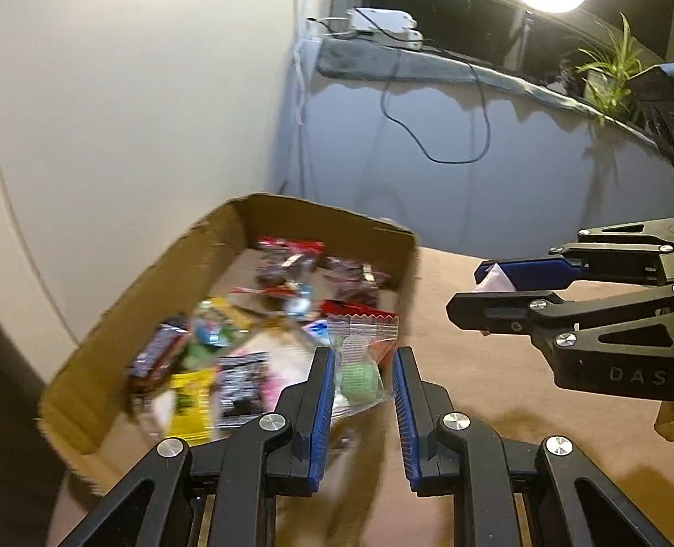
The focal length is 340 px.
How do pixel (573, 146) and pixel (465, 284) compare, which is closer to the camera? Answer: pixel (465, 284)
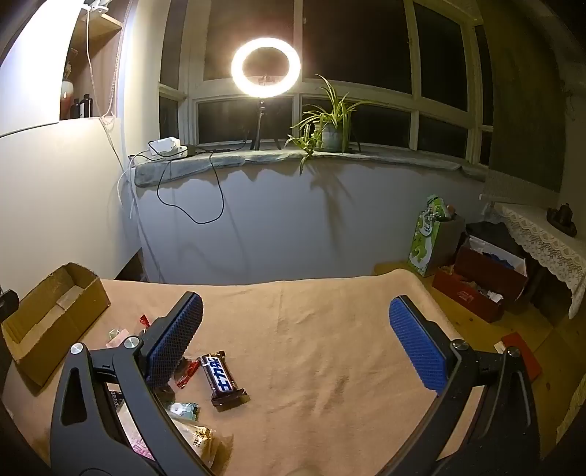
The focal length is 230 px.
How do pixel (252, 45) and pixel (388, 296) compare, which is closer to the camera? Answer: pixel (388, 296)
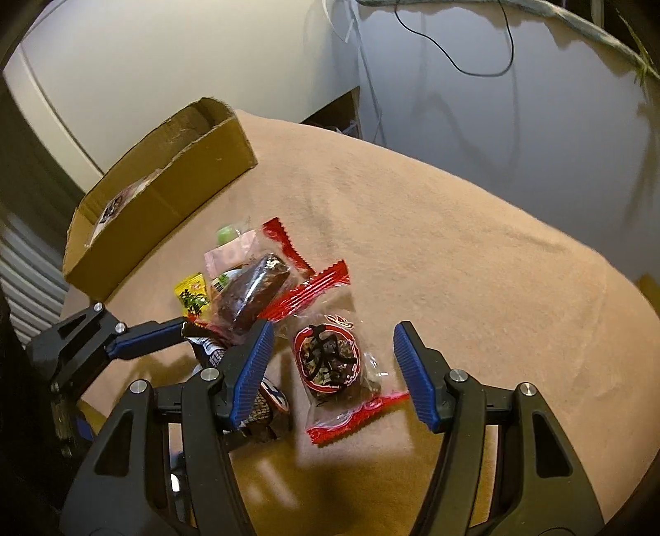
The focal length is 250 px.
How do pixel (420, 201) and pixel (288, 280) compare, which is closer to the camera? Answer: pixel (288, 280)
